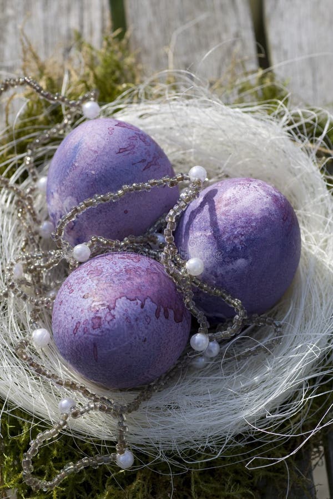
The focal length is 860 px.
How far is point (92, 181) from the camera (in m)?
0.302
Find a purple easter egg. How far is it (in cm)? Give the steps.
Position in the image: (241, 244)
Opposite edges: (232, 178), (250, 312)
Apparent span = √((250 - 232)² + (312 - 178)²) = 135 px
True span ≈ 4.7 cm
Distance = focal length · true span / apparent span = 860 · 4.7 / 135 = 29.9 cm
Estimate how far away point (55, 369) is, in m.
0.310
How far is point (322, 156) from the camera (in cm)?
35.8
